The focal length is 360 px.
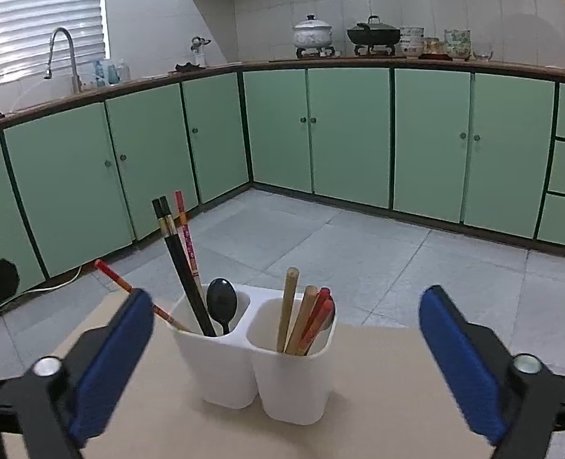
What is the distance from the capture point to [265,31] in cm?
231.7

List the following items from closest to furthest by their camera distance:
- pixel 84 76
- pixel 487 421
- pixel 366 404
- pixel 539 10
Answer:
1. pixel 487 421
2. pixel 366 404
3. pixel 539 10
4. pixel 84 76

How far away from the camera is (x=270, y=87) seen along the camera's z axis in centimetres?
186.0

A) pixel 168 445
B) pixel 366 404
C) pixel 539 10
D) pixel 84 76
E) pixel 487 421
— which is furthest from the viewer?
pixel 84 76

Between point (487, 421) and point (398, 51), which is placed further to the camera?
point (398, 51)

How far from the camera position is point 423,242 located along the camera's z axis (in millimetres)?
1535

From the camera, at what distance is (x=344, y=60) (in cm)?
153.9

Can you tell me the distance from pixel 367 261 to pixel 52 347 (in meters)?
1.260

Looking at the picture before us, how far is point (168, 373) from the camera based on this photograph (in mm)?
399

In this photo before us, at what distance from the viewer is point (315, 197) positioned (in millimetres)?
2030

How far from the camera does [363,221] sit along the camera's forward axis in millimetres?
1768

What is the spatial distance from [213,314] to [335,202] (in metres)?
1.660

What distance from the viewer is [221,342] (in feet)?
0.945

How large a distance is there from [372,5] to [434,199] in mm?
1208

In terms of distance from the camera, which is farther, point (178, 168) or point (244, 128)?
point (244, 128)

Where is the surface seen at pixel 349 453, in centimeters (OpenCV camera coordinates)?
(6.1, 21.4, 29.2)

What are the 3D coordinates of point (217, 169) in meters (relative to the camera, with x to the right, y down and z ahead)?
(-0.365, -0.336, 2.009)

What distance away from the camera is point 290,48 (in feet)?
7.426

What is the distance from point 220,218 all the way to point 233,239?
10.26 inches

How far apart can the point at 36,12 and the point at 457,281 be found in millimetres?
2377

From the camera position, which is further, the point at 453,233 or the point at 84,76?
the point at 84,76

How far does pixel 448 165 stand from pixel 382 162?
32.7cm

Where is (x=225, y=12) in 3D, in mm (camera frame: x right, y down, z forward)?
(-432, -1594, 2327)
